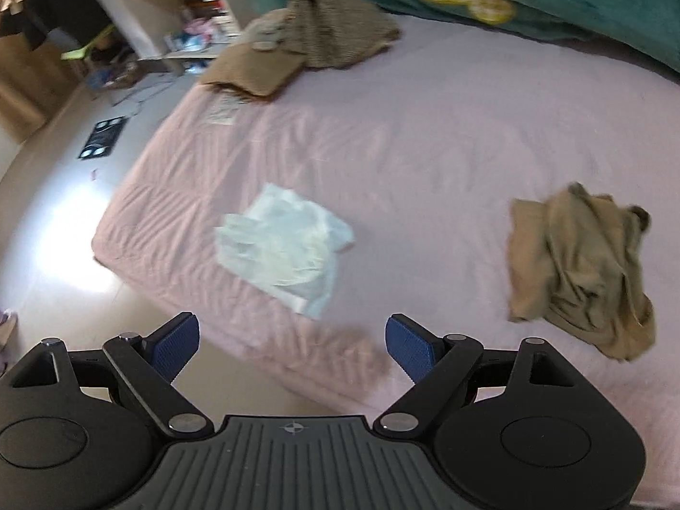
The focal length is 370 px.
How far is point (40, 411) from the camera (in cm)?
5.6
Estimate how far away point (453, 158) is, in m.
0.510
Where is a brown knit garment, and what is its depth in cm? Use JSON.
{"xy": [328, 26], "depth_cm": 60.9}
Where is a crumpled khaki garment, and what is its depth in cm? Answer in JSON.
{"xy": [579, 270], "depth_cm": 35.5}
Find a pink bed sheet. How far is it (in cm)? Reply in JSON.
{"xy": [420, 125], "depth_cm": 55.3}
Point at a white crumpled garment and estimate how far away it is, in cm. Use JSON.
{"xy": [285, 246], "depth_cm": 46.7}
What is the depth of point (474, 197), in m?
0.470
